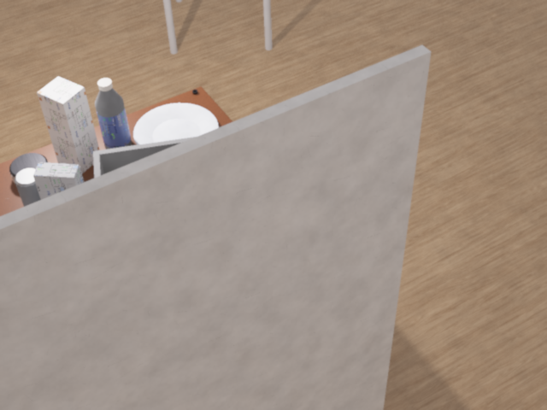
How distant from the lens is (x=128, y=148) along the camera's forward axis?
171.1 cm

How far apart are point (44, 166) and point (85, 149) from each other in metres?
0.211

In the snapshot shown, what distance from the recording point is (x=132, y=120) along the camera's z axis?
6.435 feet

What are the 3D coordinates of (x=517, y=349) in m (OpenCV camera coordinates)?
(0.674, 0.400, 2.250)

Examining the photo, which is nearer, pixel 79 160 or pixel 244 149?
pixel 244 149

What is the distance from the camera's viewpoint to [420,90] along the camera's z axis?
1.199 metres

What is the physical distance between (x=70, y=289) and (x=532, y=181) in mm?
1994

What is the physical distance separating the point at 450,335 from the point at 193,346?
1179 millimetres

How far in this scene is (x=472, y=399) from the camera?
214.7 cm

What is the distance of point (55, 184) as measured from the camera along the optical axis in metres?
1.604

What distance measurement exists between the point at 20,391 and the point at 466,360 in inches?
55.61

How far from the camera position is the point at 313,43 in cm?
328.5

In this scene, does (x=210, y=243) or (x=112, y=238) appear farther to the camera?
(x=210, y=243)

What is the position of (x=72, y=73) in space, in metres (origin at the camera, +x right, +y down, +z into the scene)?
(-0.787, -0.513, 3.188)

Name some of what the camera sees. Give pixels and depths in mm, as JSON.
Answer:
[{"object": "plate", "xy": [173, 123], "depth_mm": 1942}, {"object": "bottle", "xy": [112, 116], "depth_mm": 1803}]

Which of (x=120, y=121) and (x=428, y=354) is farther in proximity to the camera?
(x=428, y=354)

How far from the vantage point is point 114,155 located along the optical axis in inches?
67.29

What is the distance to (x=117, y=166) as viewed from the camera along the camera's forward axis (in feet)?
5.689
